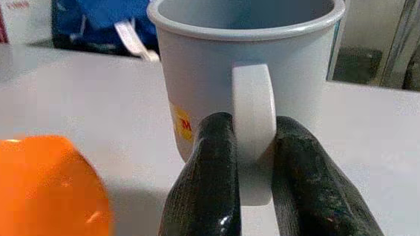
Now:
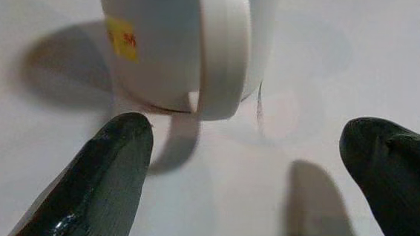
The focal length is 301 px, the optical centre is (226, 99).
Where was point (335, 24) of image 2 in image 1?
hidden
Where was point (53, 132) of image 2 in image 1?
out of view
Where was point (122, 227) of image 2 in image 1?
on the gripper
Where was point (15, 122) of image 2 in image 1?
out of view
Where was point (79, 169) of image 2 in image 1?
on the gripper
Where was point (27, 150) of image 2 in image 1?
out of view
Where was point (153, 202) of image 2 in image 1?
out of view
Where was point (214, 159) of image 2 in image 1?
out of view
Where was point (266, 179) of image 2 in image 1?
out of view
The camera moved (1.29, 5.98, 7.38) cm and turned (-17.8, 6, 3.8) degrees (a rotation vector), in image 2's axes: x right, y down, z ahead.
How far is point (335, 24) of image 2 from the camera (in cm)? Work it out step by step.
In image 1: hidden, so can't triangulate
Depth by eye ~ 21.4 cm
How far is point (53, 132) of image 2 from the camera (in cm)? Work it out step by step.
In image 1: out of view, so can't triangulate
Depth by eye ~ 12.6 cm
